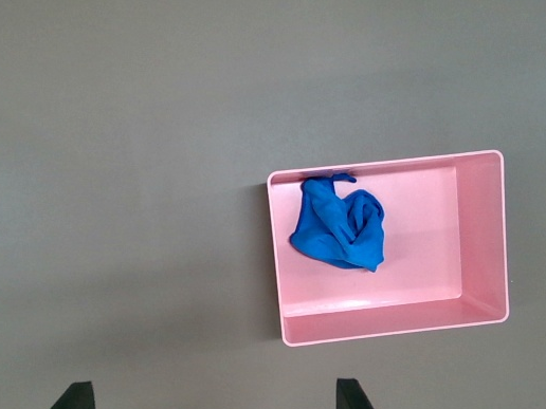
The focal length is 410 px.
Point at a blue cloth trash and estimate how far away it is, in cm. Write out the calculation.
Position in the image: (338, 226)
Opposite edges: (299, 211), (382, 229)
Span in the image = √((382 − 299)² + (229 − 211)²) = 85 px
True span ≈ 12.7 cm
Distance from the camera = focal length × true span ÷ span in the image = 410 × 12.7 ÷ 85 = 61.3 cm
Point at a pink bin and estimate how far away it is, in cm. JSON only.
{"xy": [388, 321], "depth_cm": 61.0}
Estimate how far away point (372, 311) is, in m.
0.653
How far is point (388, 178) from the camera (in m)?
0.644
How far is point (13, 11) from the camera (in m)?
0.604
